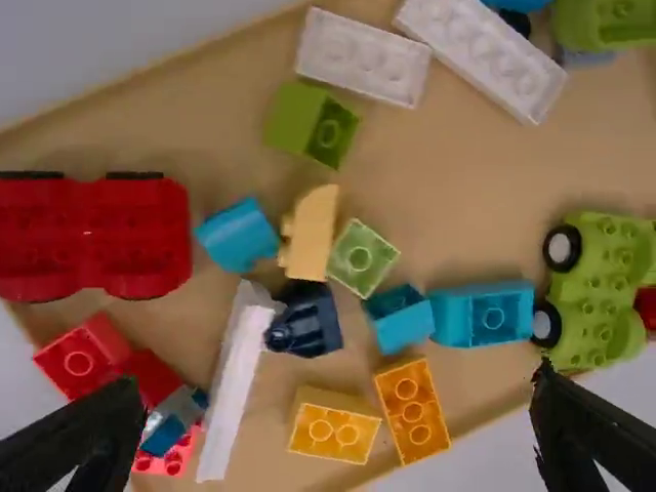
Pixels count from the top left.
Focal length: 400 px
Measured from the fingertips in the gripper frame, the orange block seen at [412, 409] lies 44 millimetres to the right, 116 millimetres down and 101 millimetres forward.
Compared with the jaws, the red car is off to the left.
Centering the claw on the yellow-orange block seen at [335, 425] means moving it 1 millimetre to the left and 118 millimetres down.
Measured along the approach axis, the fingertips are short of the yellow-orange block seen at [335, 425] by 90 millimetres.
